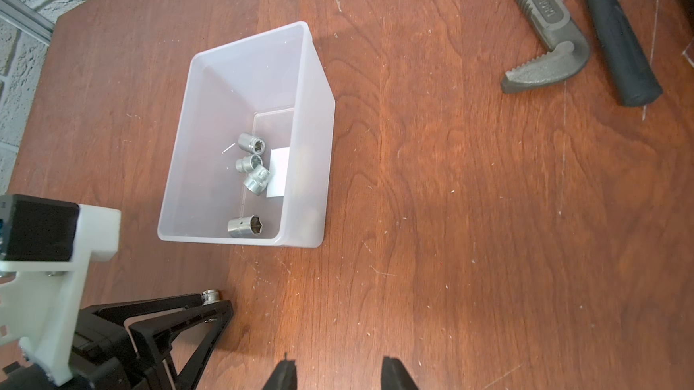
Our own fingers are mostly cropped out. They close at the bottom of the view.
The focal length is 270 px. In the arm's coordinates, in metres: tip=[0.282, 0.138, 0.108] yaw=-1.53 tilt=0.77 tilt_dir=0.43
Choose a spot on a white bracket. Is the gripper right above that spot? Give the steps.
White bracket: at (51, 286)
Spot straight below the gripper: (392, 336)
Gap right in the image: about -0.152 m
Gap up in the image: about 0.029 m
Image right, in the arm's axes = (cos(yaw), sin(yaw)) = (cos(-1.53), sin(-1.53)) = (0.041, -0.999)
Image up, in the arm's axes = (-sin(yaw), cos(yaw)) = (0.999, 0.041)
Move = gap right * image right + gap up * image up = -0.152 * (0.041, -0.999) + 0.029 * (0.999, 0.041) = (0.023, 0.153) m
Goal = tip + move = (0.282, 0.138) + (0.023, 0.153) = (0.305, 0.291) m
Distance to move = sqrt(0.023^2 + 0.153^2) = 0.155 m
Lined up (within 0.02 m)? 0.155 >= 0.02, so no
